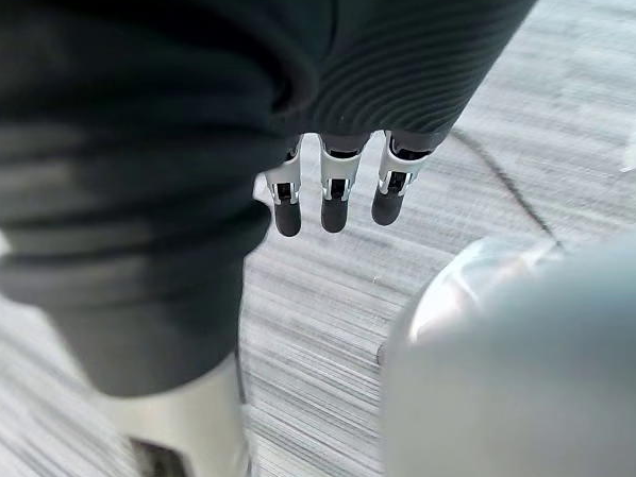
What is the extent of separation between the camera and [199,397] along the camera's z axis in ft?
0.199

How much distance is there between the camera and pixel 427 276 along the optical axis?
52.0 centimetres

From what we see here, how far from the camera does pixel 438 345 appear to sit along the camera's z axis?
0.260 m

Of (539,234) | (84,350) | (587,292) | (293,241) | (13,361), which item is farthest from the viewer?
(13,361)

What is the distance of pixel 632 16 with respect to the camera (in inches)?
21.17

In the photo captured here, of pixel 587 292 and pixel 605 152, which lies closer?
pixel 587 292

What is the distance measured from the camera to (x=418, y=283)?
521mm

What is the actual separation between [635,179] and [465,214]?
241 millimetres

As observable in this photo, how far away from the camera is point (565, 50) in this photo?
0.550 metres

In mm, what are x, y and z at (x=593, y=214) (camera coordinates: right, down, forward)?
(408, -36, 483)

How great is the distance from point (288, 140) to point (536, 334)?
0.221 m

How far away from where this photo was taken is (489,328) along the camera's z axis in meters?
0.231

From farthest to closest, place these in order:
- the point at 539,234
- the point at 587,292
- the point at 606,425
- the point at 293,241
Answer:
the point at 293,241
the point at 539,234
the point at 587,292
the point at 606,425

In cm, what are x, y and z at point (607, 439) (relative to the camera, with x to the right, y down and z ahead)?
(15.2, 10.5, 16.3)

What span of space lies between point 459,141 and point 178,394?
23.48 inches

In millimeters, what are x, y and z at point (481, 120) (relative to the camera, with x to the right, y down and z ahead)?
(274, -198, 556)

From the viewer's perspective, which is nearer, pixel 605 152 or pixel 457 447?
pixel 457 447

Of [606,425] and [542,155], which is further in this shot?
[542,155]

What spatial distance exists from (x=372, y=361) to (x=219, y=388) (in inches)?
19.35

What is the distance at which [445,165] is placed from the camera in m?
0.554

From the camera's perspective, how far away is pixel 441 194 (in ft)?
1.785

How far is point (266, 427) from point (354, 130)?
1.885ft

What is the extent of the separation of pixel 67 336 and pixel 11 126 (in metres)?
0.033
